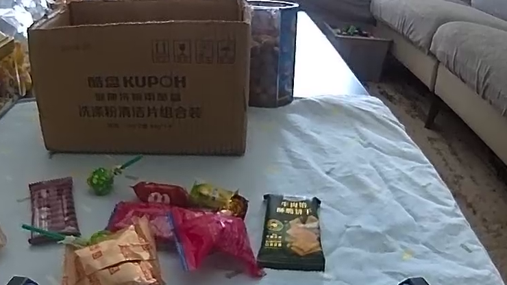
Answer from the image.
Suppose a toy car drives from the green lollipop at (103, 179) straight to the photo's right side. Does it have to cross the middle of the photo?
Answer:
yes
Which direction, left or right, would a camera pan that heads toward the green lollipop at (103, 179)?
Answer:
left
